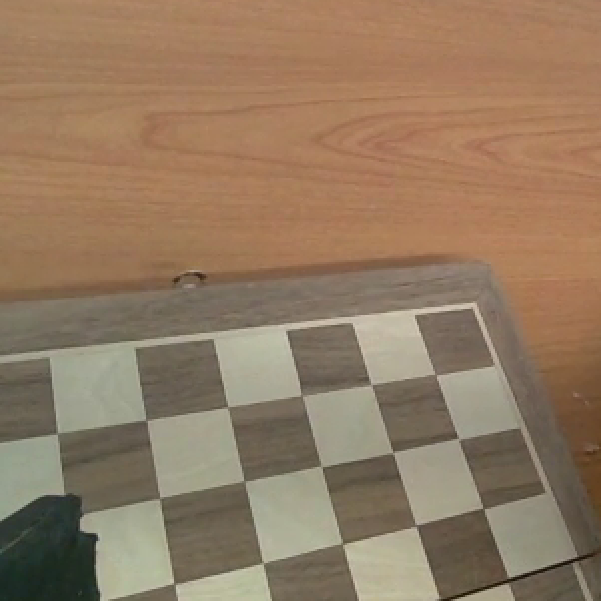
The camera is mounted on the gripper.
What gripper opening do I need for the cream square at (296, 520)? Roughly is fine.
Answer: 3 cm
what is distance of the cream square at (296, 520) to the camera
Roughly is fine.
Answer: 29 cm
